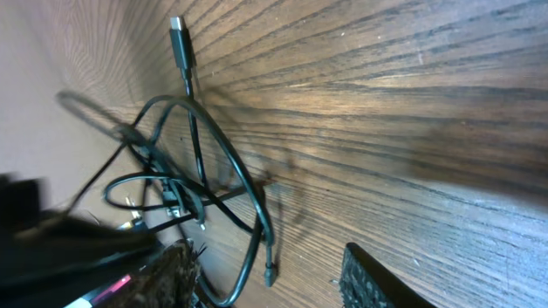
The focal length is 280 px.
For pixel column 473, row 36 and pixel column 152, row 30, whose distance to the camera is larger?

pixel column 152, row 30

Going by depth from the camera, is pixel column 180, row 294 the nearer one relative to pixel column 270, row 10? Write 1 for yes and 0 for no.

1

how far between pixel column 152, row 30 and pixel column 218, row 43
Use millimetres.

about 85 mm

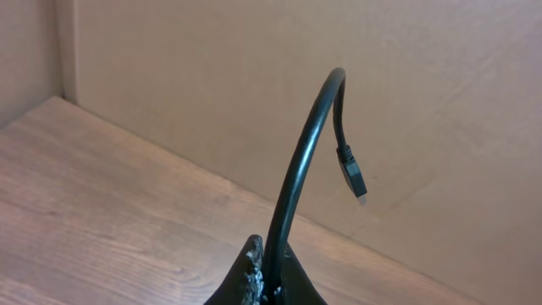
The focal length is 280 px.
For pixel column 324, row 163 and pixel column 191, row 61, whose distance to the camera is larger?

pixel column 324, row 163

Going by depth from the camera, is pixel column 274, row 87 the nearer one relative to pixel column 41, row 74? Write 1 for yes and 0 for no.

1

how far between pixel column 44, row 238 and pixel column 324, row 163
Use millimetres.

about 559 mm

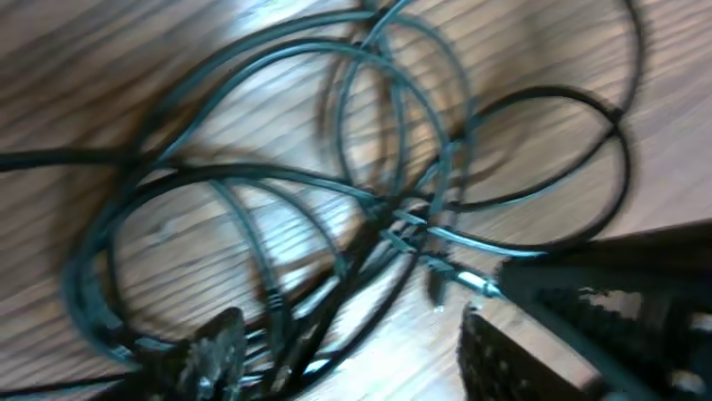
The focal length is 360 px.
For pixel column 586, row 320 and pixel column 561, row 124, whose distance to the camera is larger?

pixel column 561, row 124

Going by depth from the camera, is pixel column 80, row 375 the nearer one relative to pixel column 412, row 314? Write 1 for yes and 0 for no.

1

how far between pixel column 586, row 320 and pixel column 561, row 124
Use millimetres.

about 113 mm

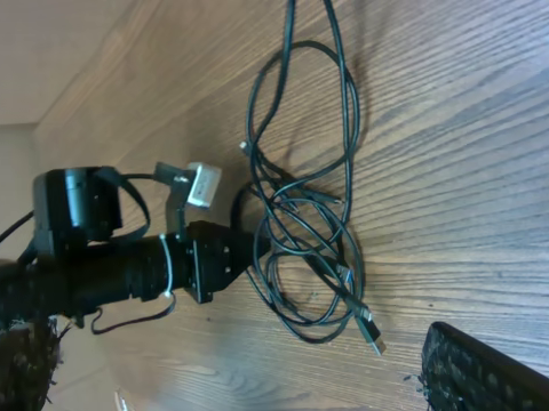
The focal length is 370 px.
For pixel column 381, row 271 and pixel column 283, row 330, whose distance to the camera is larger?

pixel column 283, row 330

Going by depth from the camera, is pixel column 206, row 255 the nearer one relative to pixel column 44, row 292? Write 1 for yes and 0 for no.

0

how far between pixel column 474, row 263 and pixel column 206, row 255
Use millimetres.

about 222 mm

